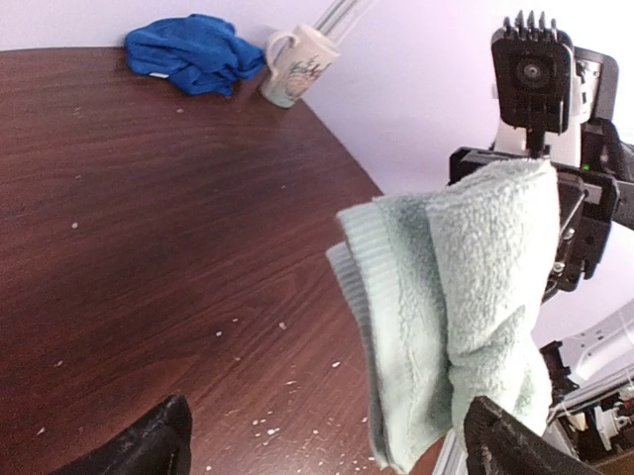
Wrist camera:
Query: the depth at the surface at (299, 201)?
Result: 43.5 cm
Query: the depth at the surface at (601, 228)?
Result: 13.8 cm
Query: the depth at the surface at (150, 179)?
Result: 29.6 cm
